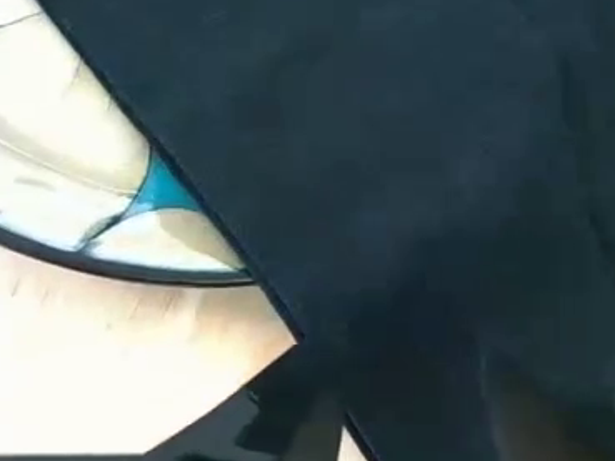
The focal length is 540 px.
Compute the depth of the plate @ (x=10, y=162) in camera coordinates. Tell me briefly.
Estimated at 13.5 cm.
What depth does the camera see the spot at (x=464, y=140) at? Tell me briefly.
15.8 cm.
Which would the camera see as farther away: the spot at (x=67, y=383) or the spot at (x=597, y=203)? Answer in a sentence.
The spot at (x=597, y=203), it's more distant.
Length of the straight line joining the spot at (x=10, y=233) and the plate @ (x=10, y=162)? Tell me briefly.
Roughly 2.0 cm.
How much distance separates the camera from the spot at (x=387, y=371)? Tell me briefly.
Depth: 15.3 cm.
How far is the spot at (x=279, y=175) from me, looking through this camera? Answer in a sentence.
It's roughly 14.8 cm from the lens.
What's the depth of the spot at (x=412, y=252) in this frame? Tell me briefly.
15.3 cm from the camera.
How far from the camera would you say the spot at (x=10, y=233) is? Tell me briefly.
Looks like 12.6 cm.
